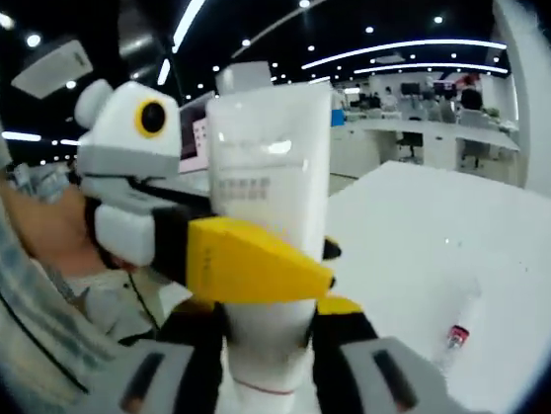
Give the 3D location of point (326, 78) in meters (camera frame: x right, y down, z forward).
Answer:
(1.609, -3.939, 5.355)

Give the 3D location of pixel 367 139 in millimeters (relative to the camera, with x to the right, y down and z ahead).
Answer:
(1186, -849, 2360)

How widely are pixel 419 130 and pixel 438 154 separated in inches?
13.95

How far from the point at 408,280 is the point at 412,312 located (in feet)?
0.260

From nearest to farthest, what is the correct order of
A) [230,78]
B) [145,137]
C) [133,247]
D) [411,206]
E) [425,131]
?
[133,247] → [145,137] → [411,206] → [425,131] → [230,78]

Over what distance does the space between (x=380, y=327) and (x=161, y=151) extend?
1.202ft

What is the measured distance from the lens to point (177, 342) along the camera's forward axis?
5.9 cm

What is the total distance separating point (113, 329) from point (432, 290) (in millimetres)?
945

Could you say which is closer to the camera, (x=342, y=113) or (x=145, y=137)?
(x=145, y=137)

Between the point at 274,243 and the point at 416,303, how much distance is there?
0.358 meters

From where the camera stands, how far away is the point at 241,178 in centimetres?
7.6

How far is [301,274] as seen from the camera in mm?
63

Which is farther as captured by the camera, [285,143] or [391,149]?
[391,149]

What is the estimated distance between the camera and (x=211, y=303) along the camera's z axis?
91 millimetres

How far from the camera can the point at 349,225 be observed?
54.7cm

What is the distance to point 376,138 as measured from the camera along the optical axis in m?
2.444

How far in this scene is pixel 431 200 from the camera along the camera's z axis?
1.792 ft

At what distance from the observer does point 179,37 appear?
6.037ft

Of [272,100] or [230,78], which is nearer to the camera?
[272,100]

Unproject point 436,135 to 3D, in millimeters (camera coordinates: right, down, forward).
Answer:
(1653, -707, 1534)

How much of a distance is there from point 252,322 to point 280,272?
3.2 centimetres

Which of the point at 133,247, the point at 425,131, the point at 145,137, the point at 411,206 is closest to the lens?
the point at 133,247

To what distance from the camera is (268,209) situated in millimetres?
77
